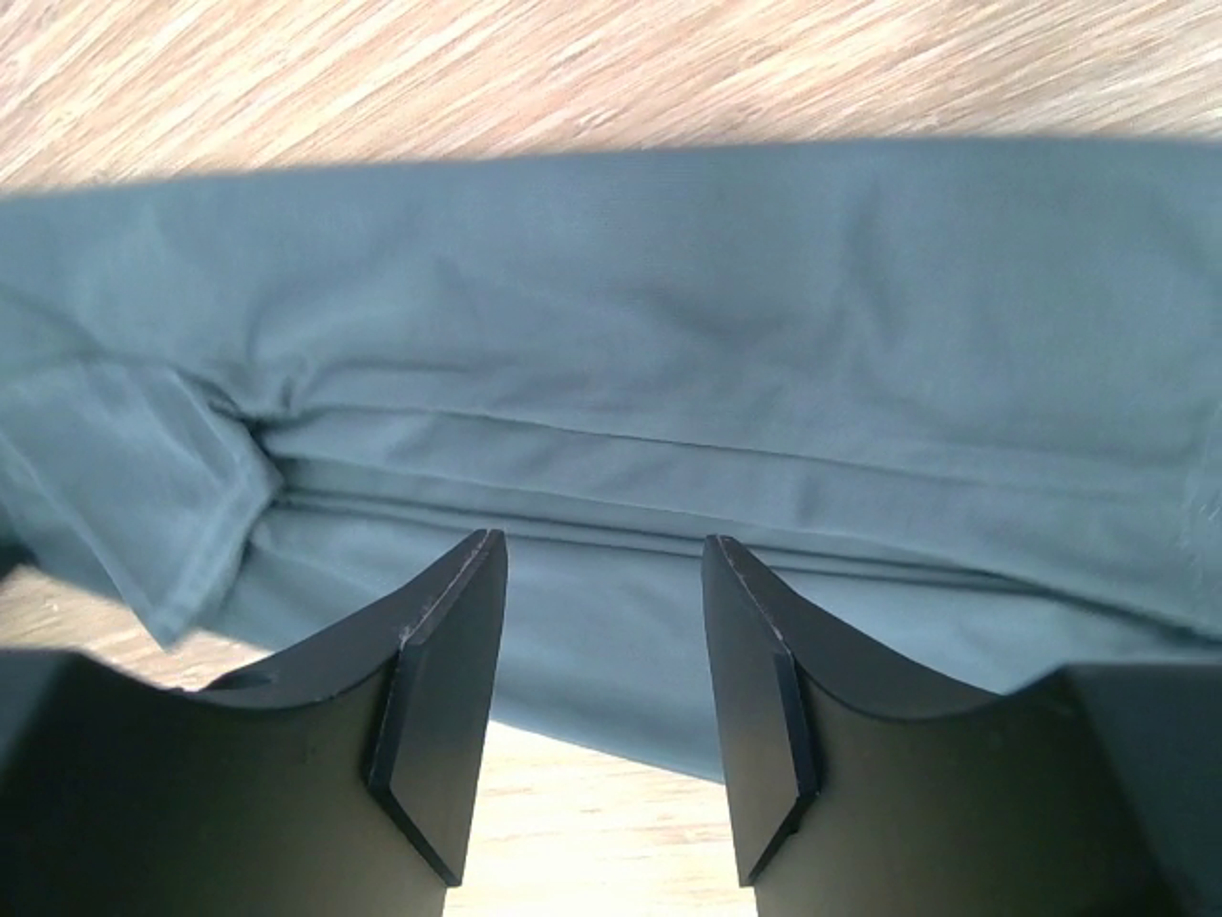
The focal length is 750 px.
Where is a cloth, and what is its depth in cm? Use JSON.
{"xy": [919, 367], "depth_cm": 23.3}
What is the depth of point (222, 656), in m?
0.392
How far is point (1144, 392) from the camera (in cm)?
21.2
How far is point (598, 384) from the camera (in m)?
0.275
